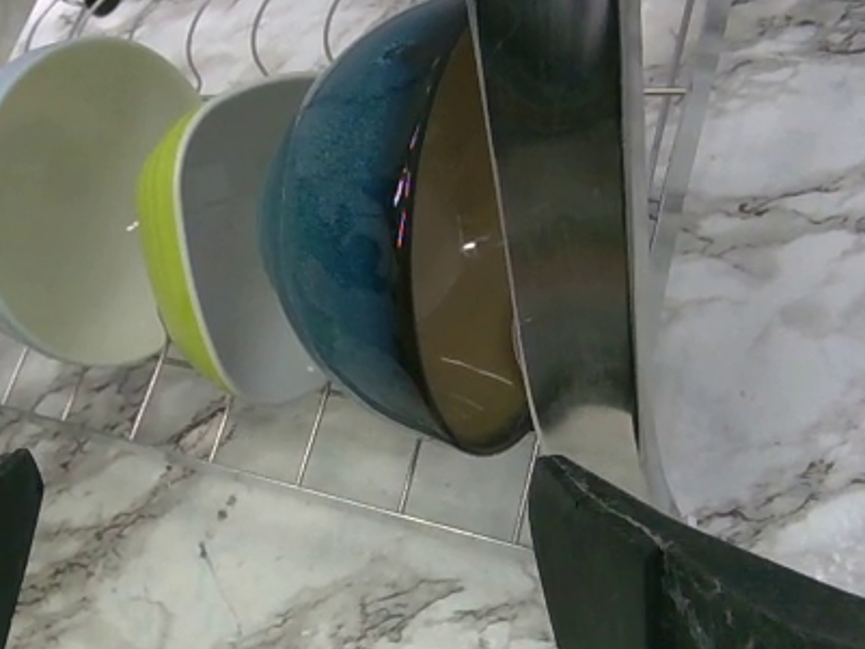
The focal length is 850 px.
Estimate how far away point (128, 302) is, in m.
0.321
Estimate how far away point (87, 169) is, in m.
0.309
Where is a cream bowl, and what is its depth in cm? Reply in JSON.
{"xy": [48, 145], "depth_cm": 29.4}
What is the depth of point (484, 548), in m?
0.298
